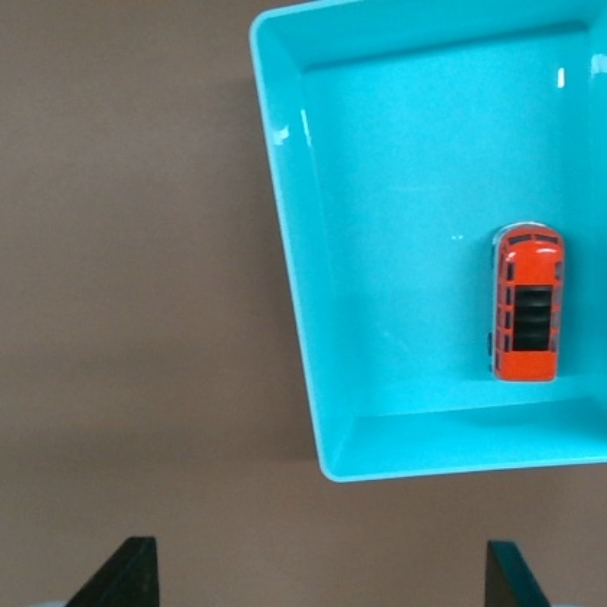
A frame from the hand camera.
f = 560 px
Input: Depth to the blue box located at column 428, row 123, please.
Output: Roughly 44.1 cm.
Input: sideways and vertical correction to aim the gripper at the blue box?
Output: That's 6.5 cm right and 20.5 cm up.
